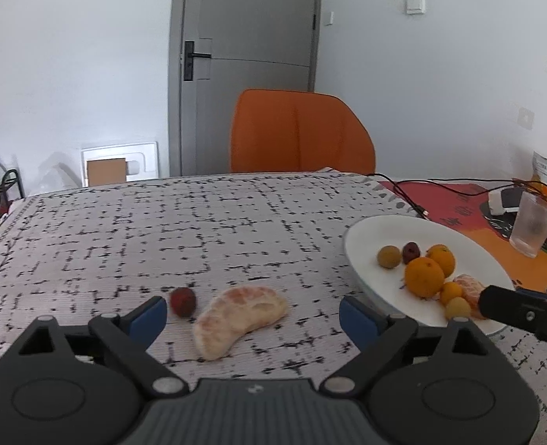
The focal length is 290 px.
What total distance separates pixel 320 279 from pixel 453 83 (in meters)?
0.941

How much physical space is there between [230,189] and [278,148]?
366 mm

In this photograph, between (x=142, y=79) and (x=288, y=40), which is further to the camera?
(x=288, y=40)

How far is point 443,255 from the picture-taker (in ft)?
0.931

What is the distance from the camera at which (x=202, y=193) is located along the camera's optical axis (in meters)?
0.449

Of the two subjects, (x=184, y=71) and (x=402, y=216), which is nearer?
(x=402, y=216)

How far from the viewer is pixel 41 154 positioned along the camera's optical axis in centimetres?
129.9

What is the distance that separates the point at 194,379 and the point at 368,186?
465 mm

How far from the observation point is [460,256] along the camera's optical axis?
0.312 meters

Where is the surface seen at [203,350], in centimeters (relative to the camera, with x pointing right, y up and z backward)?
(-4.9, -9.1, -19.1)

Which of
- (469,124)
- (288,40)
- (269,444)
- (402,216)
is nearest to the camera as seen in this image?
(269,444)

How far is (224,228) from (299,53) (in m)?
1.617

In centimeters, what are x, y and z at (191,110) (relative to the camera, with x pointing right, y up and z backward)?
(-45.5, 63.7, -153.3)

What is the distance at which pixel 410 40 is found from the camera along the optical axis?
0.922 m

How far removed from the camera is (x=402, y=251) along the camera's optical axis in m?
0.319

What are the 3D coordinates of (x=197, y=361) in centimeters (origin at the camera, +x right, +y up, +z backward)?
(-5.4, -10.1, -19.1)

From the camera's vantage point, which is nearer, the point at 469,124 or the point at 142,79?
the point at 469,124

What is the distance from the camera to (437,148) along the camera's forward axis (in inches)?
36.67

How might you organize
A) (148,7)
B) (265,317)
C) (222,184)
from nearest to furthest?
(265,317)
(222,184)
(148,7)

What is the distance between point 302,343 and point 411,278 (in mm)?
129

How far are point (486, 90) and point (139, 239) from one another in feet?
3.302

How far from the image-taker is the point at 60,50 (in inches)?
42.73

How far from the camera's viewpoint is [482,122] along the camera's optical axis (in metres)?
0.719
